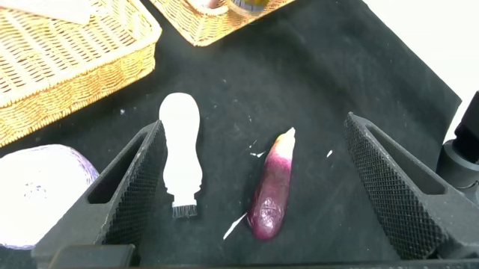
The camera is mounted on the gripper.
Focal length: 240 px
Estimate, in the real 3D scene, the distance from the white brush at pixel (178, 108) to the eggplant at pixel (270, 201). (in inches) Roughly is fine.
Around 6 in.
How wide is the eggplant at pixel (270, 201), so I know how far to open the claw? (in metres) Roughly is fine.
Around 0.03 m.
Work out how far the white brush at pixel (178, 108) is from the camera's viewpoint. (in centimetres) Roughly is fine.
Around 30 cm.
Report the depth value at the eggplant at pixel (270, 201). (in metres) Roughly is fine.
Around 0.28 m.
